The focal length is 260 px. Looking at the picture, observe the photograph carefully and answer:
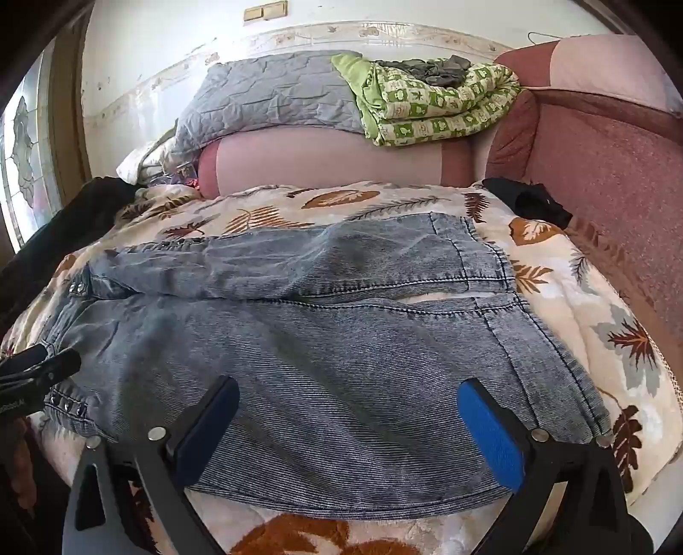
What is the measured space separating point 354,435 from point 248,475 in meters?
0.068

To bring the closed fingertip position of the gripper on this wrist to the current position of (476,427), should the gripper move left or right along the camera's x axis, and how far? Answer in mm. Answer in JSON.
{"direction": "right", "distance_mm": 49}

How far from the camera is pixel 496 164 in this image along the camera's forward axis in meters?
0.585

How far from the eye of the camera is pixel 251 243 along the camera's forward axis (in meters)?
0.345

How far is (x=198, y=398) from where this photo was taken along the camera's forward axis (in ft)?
0.516

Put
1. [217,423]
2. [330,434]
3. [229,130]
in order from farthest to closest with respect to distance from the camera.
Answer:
[229,130]
[330,434]
[217,423]

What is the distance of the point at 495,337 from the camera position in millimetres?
190

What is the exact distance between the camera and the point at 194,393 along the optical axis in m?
0.160

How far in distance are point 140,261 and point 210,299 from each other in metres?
0.126

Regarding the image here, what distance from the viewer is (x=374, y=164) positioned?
0.609m

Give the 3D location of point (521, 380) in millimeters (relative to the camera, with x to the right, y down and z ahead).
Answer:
(127, 58, 152)

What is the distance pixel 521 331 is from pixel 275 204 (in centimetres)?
47.5

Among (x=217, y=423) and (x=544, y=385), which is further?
(x=544, y=385)

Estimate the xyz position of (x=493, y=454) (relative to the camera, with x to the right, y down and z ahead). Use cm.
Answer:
(4.9, 5.1, 6.6)

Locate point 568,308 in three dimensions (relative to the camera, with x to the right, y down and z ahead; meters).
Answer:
(0.251, 0.010, 0.216)

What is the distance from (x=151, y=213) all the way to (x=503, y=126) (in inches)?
38.80

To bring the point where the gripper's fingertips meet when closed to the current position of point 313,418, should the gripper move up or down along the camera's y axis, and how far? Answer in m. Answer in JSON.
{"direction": "down", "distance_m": 0.037}

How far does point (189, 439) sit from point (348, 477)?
0.317 feet

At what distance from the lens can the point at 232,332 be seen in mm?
208

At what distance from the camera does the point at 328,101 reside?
20.72 inches

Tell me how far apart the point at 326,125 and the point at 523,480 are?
741mm

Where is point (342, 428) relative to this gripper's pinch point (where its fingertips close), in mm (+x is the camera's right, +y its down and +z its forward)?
(-3, 41, 16)

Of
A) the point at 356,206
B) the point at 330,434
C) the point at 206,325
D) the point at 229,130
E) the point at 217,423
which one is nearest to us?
the point at 217,423

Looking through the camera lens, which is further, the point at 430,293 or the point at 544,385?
the point at 430,293

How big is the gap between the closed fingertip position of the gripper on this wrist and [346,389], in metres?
0.045

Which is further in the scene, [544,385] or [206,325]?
[206,325]

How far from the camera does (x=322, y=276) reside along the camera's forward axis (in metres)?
0.239
